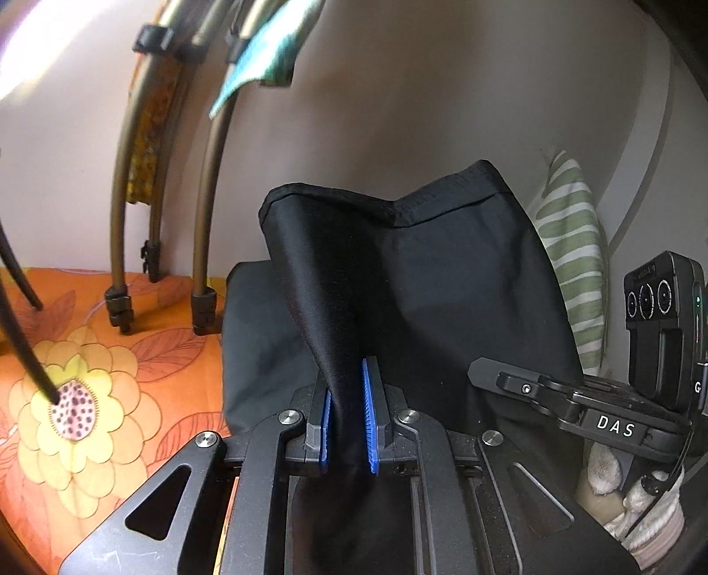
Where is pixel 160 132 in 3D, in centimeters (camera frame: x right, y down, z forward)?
(-15.8, -13.4, 15.7)

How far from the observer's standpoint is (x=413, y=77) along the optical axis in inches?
8.65

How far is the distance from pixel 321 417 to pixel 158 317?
22.8cm

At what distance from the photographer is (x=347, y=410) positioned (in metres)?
0.094

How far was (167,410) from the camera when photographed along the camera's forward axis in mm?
159

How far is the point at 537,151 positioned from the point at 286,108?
1.330ft

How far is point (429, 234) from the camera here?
16.8 cm

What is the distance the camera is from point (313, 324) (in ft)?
0.359

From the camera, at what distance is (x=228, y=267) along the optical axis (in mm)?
301

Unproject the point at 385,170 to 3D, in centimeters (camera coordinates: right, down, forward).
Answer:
(4.3, -14.1, 29.1)

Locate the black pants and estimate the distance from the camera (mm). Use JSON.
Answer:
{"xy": [398, 274], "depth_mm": 162}

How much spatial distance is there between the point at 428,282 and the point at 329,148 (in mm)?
187

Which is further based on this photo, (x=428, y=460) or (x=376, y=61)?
(x=376, y=61)

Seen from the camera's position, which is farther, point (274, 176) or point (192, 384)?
point (274, 176)

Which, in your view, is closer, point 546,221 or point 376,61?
point 376,61

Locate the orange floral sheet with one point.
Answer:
(89,398)

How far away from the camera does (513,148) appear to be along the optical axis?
1.044 feet

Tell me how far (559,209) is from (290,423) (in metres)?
0.517

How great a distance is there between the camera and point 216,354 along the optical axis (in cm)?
22.2
